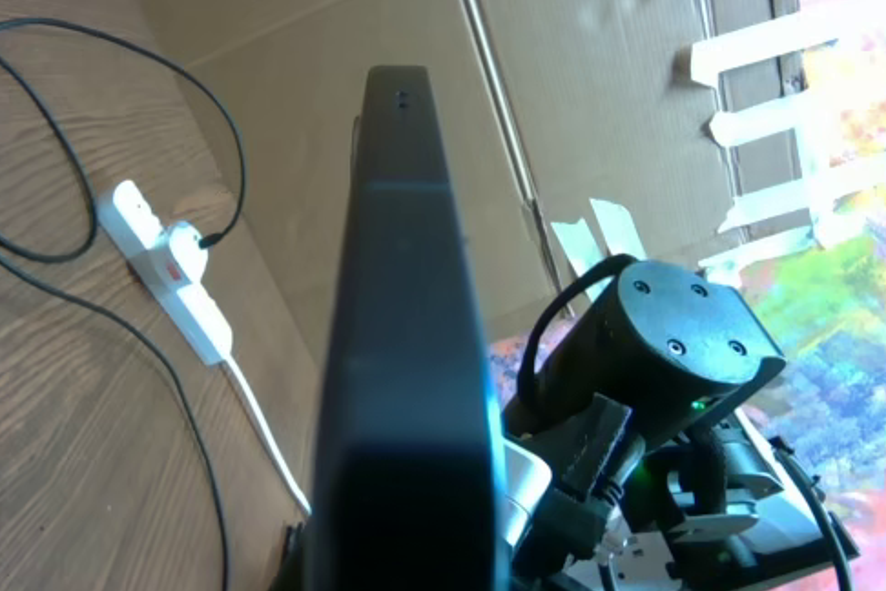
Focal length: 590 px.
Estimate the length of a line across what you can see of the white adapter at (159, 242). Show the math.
Real size ≈ 20.1 cm
Opposite edges: (118, 187), (232, 340)
Size in the image = √((232 − 118)² + (340 − 187)²) = 191 px
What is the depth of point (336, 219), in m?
0.957
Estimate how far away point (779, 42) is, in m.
0.838
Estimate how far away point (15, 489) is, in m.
0.342
